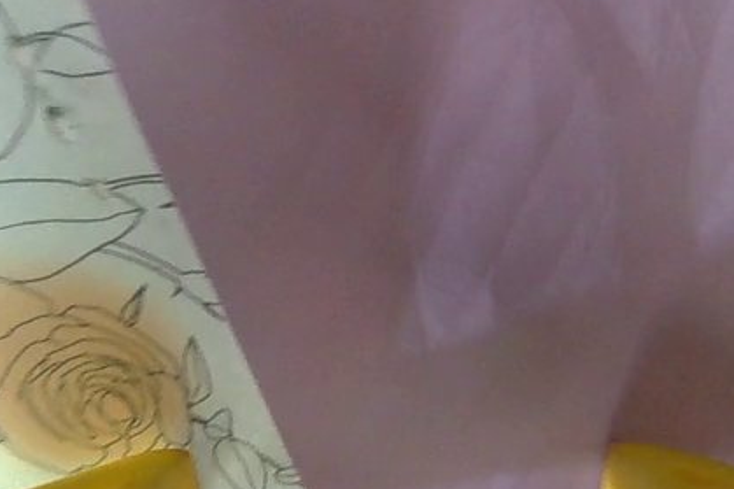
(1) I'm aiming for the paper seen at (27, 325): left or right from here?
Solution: left
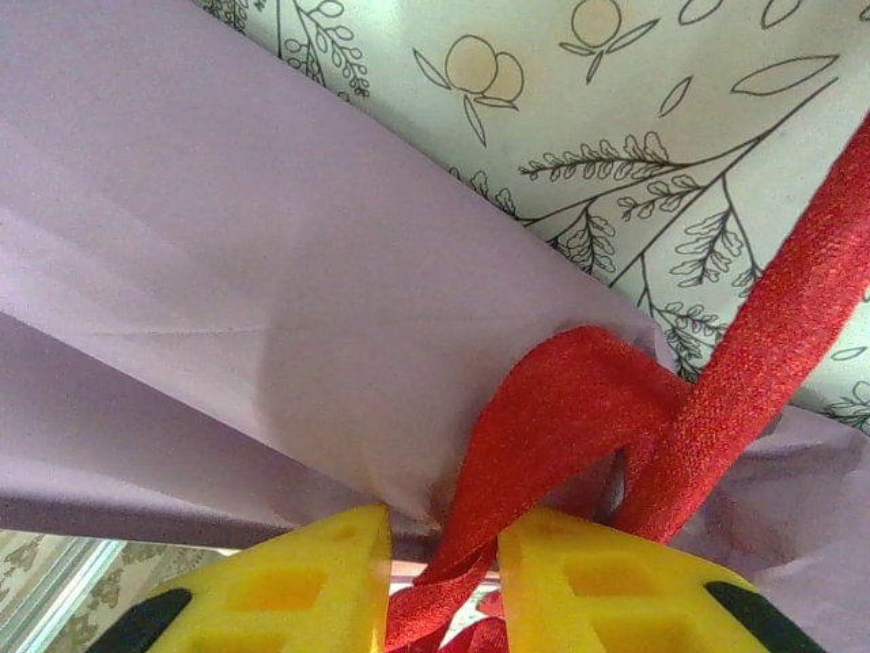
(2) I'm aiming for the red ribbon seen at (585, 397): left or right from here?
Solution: right
